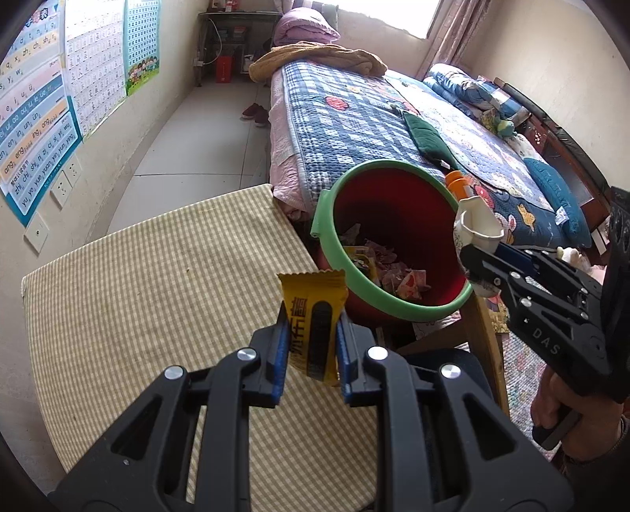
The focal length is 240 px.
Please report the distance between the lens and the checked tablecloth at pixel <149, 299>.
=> 0.275 m
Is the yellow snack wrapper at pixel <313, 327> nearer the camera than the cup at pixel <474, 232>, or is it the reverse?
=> the yellow snack wrapper
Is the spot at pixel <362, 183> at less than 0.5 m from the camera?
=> yes
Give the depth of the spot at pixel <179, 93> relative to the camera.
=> 1.337 m
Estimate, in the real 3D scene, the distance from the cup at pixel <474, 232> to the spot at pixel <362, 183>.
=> 0.241 m
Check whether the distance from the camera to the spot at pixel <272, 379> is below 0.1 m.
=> yes
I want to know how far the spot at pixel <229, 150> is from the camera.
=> 1.174 m
